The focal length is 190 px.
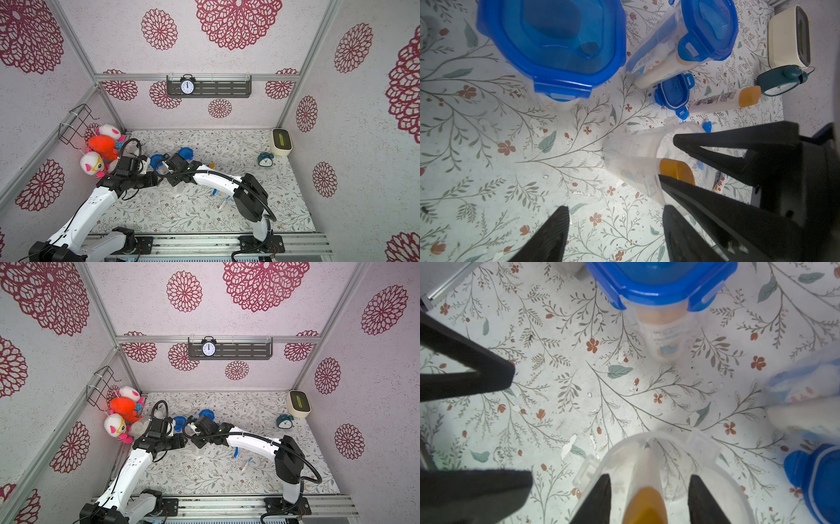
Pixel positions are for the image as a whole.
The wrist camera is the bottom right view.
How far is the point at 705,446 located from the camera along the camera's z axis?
0.698ft

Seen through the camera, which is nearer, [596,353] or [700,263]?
[700,263]

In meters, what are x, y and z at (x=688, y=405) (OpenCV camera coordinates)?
(0.071, 0.014, 0.223)

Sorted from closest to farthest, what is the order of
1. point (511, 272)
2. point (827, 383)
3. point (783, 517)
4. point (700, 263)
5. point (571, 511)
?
point (700, 263) < point (827, 383) < point (783, 517) < point (571, 511) < point (511, 272)

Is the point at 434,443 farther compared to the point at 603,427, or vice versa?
the point at 434,443

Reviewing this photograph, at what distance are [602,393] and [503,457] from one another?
0.15 m

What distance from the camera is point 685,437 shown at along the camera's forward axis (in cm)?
22.0

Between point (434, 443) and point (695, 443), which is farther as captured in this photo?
point (434, 443)

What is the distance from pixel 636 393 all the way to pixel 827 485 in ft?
0.72

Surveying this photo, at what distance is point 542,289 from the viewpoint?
290mm

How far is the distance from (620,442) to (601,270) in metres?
0.17

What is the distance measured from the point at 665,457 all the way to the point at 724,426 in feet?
0.25

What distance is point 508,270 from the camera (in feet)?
1.01

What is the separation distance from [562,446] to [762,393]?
0.810 ft

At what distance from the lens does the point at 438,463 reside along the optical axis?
11.28 inches

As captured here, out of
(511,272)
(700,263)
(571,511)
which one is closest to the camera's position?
(700,263)

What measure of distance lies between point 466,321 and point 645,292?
1.111 ft

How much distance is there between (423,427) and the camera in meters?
0.30

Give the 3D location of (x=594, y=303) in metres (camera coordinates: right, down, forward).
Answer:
(-0.049, -0.119, 0.269)

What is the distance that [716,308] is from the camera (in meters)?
0.23

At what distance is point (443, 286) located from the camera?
33.6cm

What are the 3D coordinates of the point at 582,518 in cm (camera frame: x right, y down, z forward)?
(-1.6, 4.1, 7.2)

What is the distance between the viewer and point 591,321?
266mm
